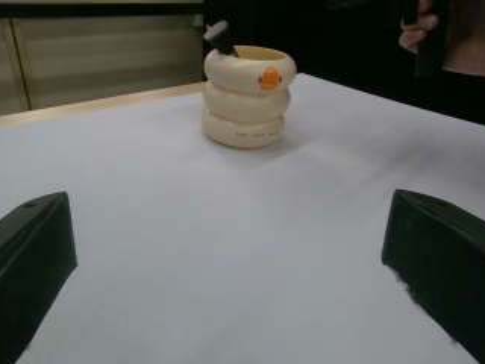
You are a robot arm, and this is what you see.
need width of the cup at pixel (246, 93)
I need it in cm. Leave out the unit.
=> 10
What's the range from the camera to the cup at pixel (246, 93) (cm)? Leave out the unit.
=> 35
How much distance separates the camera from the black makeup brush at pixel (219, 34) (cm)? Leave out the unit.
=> 33
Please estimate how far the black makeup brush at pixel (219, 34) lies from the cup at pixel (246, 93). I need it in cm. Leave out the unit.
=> 7
